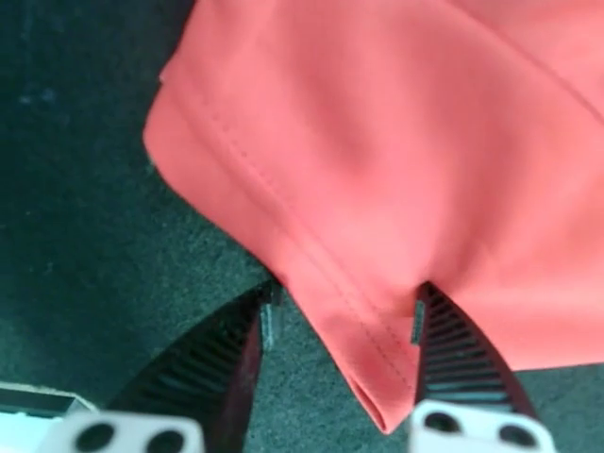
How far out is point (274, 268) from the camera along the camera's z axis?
121mm

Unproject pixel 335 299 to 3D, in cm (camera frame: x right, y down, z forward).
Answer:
(0.6, 2.1, 12.4)

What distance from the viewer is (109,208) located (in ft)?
0.39

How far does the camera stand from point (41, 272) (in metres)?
0.14

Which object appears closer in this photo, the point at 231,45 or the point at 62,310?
the point at 231,45

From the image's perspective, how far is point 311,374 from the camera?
14.4 centimetres

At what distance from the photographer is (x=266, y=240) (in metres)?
0.12

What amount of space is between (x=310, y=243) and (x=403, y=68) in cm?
5.0

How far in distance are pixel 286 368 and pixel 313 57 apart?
0.325 ft

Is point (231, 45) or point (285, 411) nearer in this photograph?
point (231, 45)

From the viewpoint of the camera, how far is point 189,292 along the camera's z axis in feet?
0.43

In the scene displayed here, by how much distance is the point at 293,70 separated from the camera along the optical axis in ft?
0.33

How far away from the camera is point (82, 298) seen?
0.14m

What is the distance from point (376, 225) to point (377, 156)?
19 millimetres

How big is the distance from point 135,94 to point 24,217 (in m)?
0.06

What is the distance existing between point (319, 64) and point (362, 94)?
0.041ft

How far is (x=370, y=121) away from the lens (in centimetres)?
10.4

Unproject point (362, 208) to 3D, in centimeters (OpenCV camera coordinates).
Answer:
(1.2, -0.5, 11.2)

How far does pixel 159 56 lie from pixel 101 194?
0.142 ft

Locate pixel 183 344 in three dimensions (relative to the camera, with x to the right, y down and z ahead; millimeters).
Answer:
(-30, 27, 97)
